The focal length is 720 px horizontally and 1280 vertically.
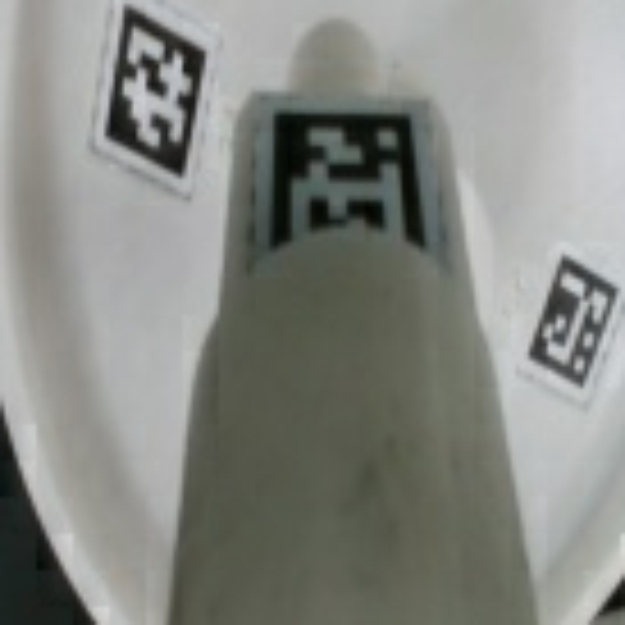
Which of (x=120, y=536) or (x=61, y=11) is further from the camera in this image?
(x=120, y=536)

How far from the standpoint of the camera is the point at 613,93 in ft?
0.637

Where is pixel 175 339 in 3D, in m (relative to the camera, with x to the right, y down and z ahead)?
(-0.038, 0.004, 0.197)

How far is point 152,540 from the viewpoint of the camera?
209mm

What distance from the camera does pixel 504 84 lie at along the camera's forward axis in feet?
0.627

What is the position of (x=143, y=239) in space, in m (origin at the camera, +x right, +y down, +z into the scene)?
(-0.044, -0.011, 0.188)

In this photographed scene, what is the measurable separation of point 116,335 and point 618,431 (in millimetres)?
146

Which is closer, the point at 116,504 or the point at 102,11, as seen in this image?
the point at 102,11

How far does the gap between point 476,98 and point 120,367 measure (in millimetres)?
104

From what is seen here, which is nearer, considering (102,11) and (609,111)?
(102,11)

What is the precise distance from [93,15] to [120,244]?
3.4 centimetres

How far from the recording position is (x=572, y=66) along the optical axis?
0.192 m

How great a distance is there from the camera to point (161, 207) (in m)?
0.187

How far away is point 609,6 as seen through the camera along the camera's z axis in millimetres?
189

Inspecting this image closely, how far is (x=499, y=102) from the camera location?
0.192 m

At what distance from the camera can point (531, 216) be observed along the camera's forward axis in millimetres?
200

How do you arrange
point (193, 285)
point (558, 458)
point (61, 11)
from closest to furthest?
point (61, 11)
point (193, 285)
point (558, 458)

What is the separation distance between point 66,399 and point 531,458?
0.447ft

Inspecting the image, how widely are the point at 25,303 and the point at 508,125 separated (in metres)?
0.128

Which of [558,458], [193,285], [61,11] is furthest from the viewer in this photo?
[558,458]

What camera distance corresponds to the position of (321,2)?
0.180 m

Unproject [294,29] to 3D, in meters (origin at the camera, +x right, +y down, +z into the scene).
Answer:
(-0.005, -0.040, 0.180)

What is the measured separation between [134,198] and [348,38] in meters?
0.059
